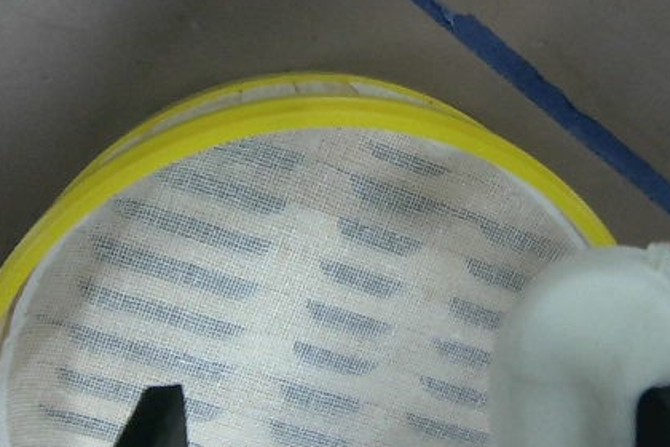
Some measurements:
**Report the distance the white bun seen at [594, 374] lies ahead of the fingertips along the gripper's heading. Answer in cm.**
About 1.4 cm.

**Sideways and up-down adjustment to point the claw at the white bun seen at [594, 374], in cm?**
Right by 4.5 cm, then up by 0.0 cm.

